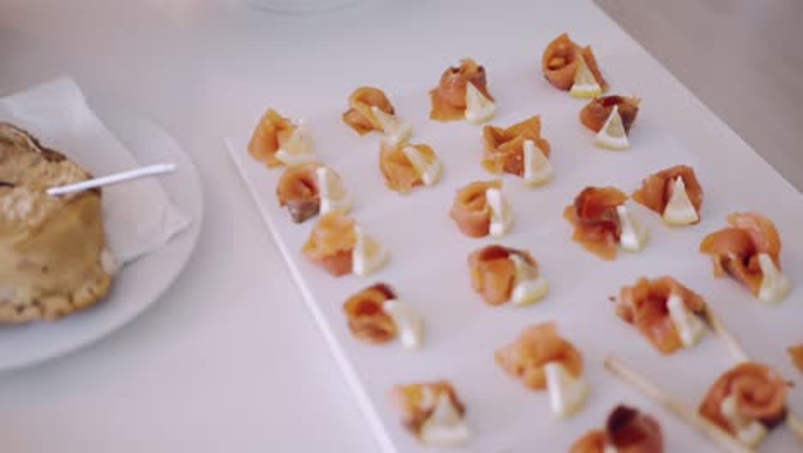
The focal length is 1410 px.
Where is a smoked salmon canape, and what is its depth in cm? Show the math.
Pixel: (664, 313)
Endpoints: (620, 292), (704, 333)
Size in pixels = sqrt((704 - 620)**2 + (333 - 292)**2) = 93 px
True size ~ 4.5 cm
Distance from the camera = focal length * true size / size in pixels = 1410 * 4.5 / 93 = 68.2 cm
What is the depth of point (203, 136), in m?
0.809
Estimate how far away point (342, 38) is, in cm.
89.2
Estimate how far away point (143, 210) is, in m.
0.719
